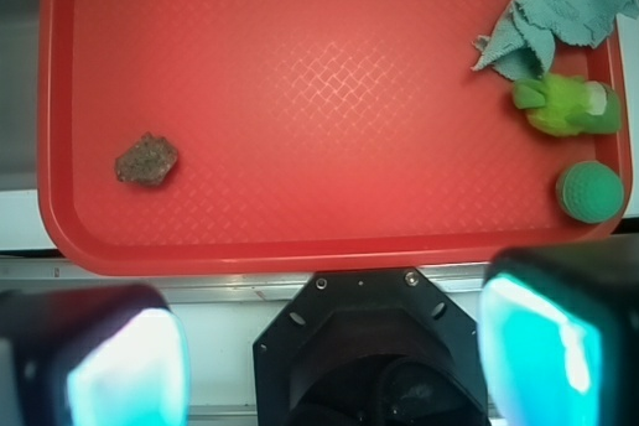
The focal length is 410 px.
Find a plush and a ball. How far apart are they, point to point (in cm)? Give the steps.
Plush: pixel (566, 104), depth: about 25.7 cm
Ball: pixel (590, 191), depth: about 25.4 cm
Offset across the image: about 5.7 cm
Depth offset = 25.7 - 25.4 = 0.3 cm
Total distance = sqrt(offset across the image^2 + depth offset^2) = sqrt(5.7^2 + 0.3^2) = 5.7 cm
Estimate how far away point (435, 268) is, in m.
0.283
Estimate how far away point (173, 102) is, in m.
0.282
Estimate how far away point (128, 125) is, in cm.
28.0
